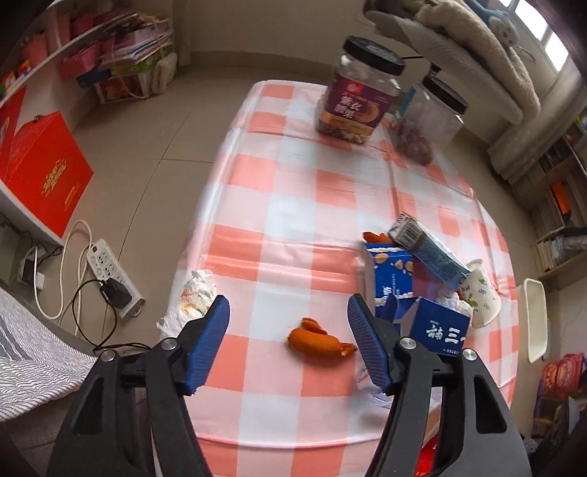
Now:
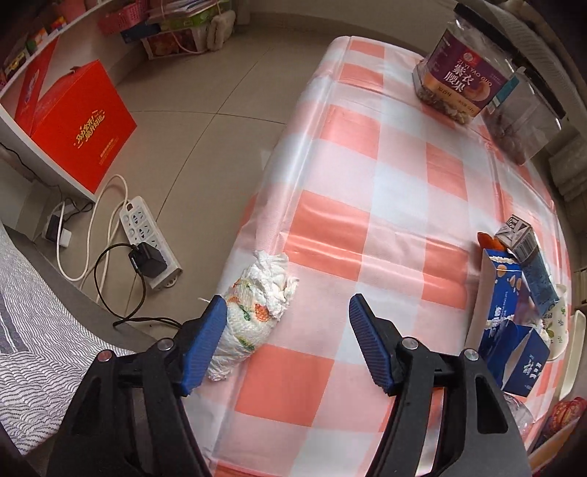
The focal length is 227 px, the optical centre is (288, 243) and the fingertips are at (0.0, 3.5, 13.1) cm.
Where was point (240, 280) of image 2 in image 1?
[189, 292]
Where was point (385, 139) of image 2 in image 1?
[281, 175]
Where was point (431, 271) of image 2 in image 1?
[319, 268]
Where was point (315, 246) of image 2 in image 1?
[225, 260]
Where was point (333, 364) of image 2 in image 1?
[248, 340]
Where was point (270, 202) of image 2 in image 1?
[194, 235]
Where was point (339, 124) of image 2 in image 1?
[244, 170]
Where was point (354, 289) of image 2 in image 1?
[256, 287]
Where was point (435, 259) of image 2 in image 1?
[322, 259]
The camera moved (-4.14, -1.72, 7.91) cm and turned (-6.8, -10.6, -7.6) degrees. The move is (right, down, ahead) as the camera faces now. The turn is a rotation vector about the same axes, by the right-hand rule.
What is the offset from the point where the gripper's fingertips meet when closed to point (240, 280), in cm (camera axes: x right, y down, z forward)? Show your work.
Match in image 1: (189, 292)
Lens distortion: too large to triangulate
Depth: about 13.7 cm
Right of the camera = (x - centre x) * depth / focal length = (240 - 288) * 13.7 / 227 = -2.9 cm
Down from the camera = (y - centre y) * depth / focal length = (280 - 243) * 13.7 / 227 = 2.2 cm
Offset = (right, down, depth) - fingertips = (-2.9, 2.2, 13.7) - (0.0, 3.5, 13.1) = (-2.9, -1.3, 0.6) cm
Would closing now pinch that exact spot? maybe
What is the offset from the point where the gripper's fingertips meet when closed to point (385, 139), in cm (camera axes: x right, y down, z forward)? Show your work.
Match in image 1: (281, 175)
Lens distortion: too large to triangulate
Depth: about 19.5 cm
Right of the camera: about 9.7 cm
Down from the camera: about -10.4 cm
Offset = (right, down, depth) - fingertips = (9.7, -10.4, 19.5) - (0.0, 3.5, 13.1) = (9.7, -13.9, 6.4) cm
Would closing now pinch that exact spot? no
